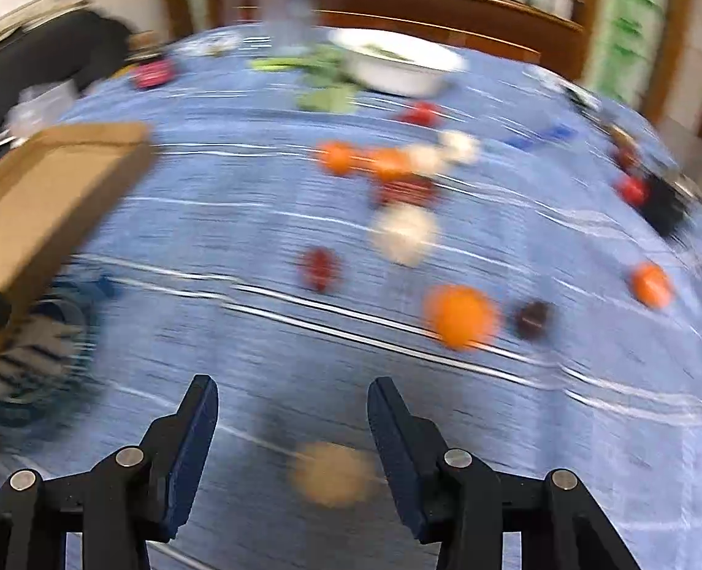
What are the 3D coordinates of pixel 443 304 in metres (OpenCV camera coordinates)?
(0.051, 0.011, 0.201)

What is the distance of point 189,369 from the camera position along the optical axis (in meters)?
0.189

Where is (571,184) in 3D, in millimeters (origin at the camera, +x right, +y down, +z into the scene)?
(221, -96, 316)

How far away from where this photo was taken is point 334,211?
27.2 cm

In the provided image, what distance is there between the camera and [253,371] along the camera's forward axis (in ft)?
0.631

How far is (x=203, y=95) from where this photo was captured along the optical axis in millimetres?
407

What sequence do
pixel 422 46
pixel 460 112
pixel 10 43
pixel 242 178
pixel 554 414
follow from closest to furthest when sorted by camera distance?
pixel 554 414 < pixel 242 178 < pixel 460 112 < pixel 422 46 < pixel 10 43

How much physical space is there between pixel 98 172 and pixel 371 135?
27.3 centimetres

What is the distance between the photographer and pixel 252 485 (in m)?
0.155

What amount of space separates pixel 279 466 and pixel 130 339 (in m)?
0.119

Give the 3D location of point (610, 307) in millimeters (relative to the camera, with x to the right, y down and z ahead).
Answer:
(194, 16, 230)

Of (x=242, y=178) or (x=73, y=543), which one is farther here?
(x=242, y=178)

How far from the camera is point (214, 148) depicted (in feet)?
1.068

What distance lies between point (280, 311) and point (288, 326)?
0.012 m

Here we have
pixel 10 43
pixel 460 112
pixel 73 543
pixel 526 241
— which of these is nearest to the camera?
pixel 73 543

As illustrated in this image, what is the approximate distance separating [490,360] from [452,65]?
35.7 cm

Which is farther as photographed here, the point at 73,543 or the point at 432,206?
the point at 432,206

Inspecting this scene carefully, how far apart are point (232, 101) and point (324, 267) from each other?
0.291m

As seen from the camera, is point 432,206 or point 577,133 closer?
point 432,206

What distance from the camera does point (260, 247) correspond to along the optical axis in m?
0.248

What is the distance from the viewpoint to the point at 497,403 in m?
0.187

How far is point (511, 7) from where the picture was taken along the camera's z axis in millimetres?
674

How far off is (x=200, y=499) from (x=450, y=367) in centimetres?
14.6
